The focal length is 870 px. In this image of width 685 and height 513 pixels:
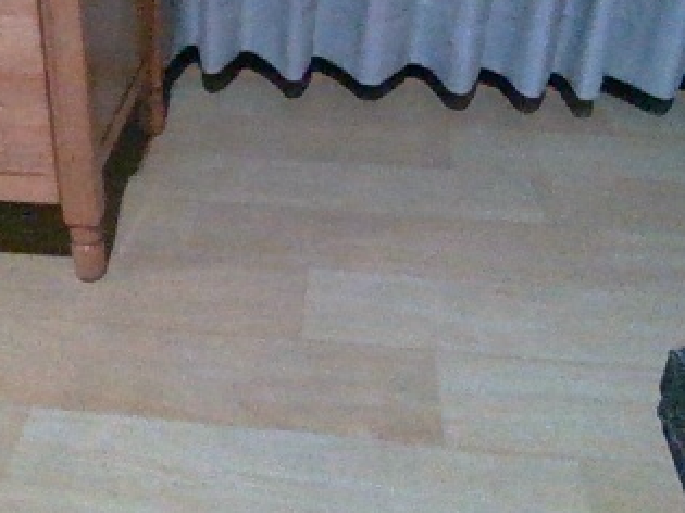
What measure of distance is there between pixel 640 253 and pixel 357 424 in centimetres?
45.9

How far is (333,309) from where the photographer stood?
95.3 centimetres

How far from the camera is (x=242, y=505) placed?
0.735 meters

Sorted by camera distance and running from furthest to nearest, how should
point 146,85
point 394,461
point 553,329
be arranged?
point 146,85
point 553,329
point 394,461

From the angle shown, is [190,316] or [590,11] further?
[590,11]

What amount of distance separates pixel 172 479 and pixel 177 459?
2.1 cm

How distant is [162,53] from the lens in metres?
1.119

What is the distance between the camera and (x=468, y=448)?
2.677 feet

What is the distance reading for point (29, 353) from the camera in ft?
2.801

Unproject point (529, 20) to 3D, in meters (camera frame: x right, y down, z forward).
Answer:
(0.243, -0.311, 1.155)

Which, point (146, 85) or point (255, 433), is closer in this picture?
point (255, 433)

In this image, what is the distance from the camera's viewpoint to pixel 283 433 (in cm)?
80.7

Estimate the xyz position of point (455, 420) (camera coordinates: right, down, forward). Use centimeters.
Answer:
(10.3, 15.2, 84.3)

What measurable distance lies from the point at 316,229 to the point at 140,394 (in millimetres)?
334

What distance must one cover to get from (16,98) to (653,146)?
35.27 inches

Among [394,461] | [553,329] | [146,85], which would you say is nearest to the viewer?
[394,461]

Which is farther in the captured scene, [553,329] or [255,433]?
[553,329]

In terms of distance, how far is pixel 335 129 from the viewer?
1.270 metres

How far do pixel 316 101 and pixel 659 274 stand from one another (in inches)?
21.89

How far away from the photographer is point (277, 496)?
0.749 metres

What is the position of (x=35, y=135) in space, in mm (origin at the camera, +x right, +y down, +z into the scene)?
(-298, -117, 809)

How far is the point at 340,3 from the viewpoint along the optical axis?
1.159 m

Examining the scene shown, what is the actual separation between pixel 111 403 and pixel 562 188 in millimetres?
670
